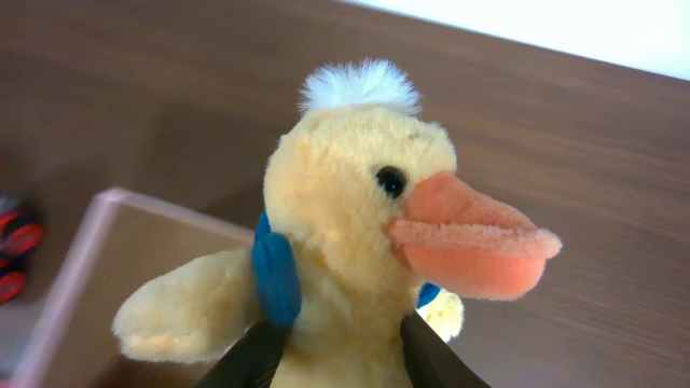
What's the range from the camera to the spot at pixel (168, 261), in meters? 0.30 meters.
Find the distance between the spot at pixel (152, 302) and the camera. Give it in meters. 0.07 meters.
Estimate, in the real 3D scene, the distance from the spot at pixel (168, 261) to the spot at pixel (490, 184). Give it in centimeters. 29 centimeters.
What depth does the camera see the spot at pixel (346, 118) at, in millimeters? 76 millimeters.
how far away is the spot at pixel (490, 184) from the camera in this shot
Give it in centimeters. 31 centimeters.
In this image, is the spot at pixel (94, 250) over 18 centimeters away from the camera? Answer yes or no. Yes.
